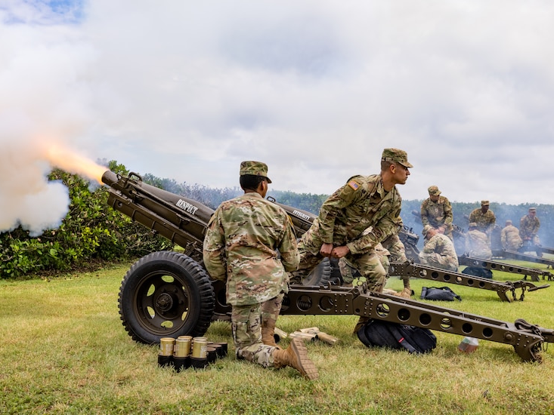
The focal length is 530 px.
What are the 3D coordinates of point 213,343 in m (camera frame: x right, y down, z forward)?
(-0.57, 1.22, 4.72)

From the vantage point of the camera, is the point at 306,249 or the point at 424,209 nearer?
the point at 306,249

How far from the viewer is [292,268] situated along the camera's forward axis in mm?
4975

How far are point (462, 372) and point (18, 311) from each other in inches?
215

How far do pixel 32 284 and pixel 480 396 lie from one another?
8.26 metres

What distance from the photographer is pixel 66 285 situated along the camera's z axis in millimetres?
9569

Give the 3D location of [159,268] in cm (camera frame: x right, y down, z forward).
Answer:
(-113, 59, 512)

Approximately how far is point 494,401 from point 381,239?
2669 mm

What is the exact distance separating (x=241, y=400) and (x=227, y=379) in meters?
0.41

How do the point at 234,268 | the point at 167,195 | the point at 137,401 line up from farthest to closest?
the point at 167,195
the point at 234,268
the point at 137,401

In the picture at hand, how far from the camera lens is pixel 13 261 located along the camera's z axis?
1010 centimetres

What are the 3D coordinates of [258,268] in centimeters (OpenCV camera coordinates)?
(-16, 53, 457)

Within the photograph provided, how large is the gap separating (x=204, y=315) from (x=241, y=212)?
1058 mm

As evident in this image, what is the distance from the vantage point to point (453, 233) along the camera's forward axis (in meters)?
16.4

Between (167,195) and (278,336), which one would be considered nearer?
(278,336)

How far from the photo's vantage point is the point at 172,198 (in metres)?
6.39

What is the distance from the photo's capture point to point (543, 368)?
4426 mm

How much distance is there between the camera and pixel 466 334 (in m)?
4.69

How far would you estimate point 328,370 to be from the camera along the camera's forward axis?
170 inches

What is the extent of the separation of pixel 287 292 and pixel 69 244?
7602 mm

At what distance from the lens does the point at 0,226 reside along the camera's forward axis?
24.3 ft

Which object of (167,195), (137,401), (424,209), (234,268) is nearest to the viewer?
(137,401)

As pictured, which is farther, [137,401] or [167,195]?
[167,195]
